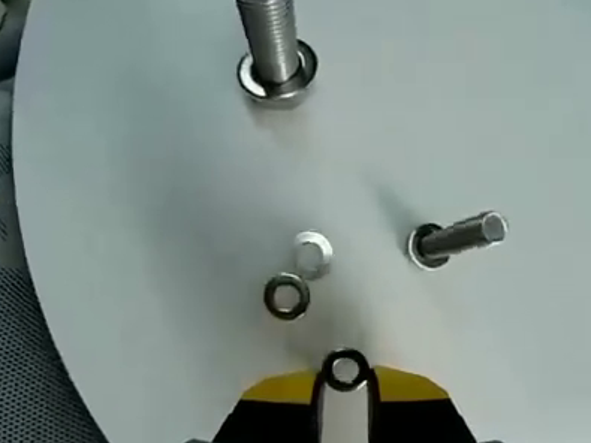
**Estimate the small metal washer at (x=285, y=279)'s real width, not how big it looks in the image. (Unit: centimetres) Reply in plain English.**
The small metal washer at (x=285, y=279) is approximately 1.9 cm in width.

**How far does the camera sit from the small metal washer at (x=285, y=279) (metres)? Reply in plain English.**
The range from the camera to the small metal washer at (x=285, y=279) is 0.131 m.

